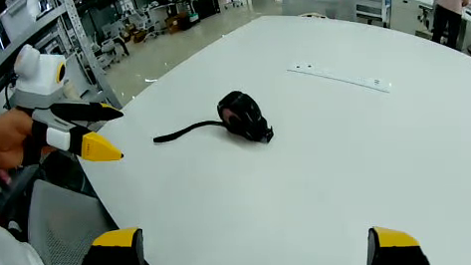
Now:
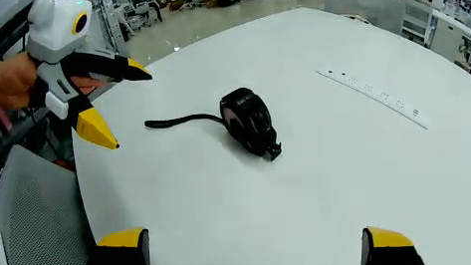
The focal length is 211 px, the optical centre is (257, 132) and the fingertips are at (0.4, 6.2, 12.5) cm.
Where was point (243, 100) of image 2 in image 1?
[236, 99]
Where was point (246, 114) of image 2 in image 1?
[241, 109]
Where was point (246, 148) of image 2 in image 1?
[246, 138]
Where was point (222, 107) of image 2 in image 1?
[220, 109]
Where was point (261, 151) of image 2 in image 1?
[258, 137]
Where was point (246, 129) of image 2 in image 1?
[243, 121]
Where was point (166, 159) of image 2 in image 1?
[179, 165]
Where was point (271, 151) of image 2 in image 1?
[265, 135]
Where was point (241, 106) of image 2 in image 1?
[236, 103]
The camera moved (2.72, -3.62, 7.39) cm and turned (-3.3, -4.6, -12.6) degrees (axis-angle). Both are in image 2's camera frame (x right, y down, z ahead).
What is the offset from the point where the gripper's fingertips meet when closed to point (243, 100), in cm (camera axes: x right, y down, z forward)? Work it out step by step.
Same point in image 1: (236, 99)
Lens distortion: small
Without the rotation = (236, 99) rotated by (3.3, 4.6, 12.6) degrees = (262, 85)
Parallax in x = 262 - 243 = 19 px
Pixels from centre = 262 - 257 = 5 px
Depth = (focal length * move right - pixels from centre * move ahead) / parallax = (211 * 2.72 - 5 * 7.39) / 19 = (573.92 - 36.95) / 19 = 536.97 / 19 = 28.3 cm
Right of the camera = (x - centre x) * depth / focal length = (243 - 257) * 28.3 / 211 = -1.9 cm
Down from the camera = (y - centre y) * depth / focal length = (100 - 132) * 28.3 / 211 = -4.3 cm
Offset = (right, down, depth) - fingertips = (-1.9, -4.3, 28.3) - (0.4, 6.2, 12.5) = (-2.3, -10.5, 15.8) cm
Is that point where the fingertips would close? no
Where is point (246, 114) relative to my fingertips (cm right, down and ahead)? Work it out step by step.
Same point in image 1: (241, 109)
Lens distortion: small
Without the rotation = (241, 109) rotated by (3.3, 4.6, 12.6) degrees = (265, 96)
Parallax in x = 265 - 246 = 19 px
Pixels from centre = 265 - 257 = 8 px
Depth = (focal length * move right - pixels from centre * move ahead) / parallax = (211 * 2.72 - 8 * 7.39) / 19 = (573.92 - 59.12) / 19 = 514.8 / 19 = 27.1 cm
Right of the camera = (x - centre x) * depth / focal length = (246 - 257) * 27.1 / 211 = -1.4 cm
Down from the camera = (y - centre y) * depth / focal length = (114 - 132) * 27.1 / 211 = -2.3 cm
Offset = (right, down, depth) - fingertips = (-1.4, -2.3, 27.1) - (0.4, 6.2, 12.5) = (-1.8, -8.5, 14.6) cm
Is that point where the fingertips would close? no
